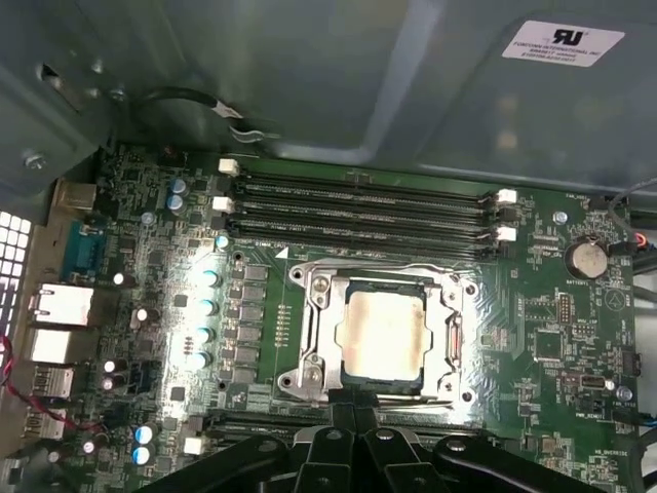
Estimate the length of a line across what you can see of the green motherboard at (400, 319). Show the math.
Physical size ≈ 28.4 cm
Endpoints: (116, 319), (632, 319)
Size in the image = 632 - 116 = 516 px
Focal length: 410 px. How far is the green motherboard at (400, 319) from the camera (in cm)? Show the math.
Distance = focal length × physical size / size in the image = 410 × 28.4 / 516 = 22.6 cm
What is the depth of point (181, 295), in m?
0.213
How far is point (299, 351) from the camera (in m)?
0.213
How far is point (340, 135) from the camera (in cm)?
20.5
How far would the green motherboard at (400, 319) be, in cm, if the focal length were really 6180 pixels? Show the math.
Distance = focal length × physical size / size in the image = 6180 × 28.4 / 516 = 340.1 cm
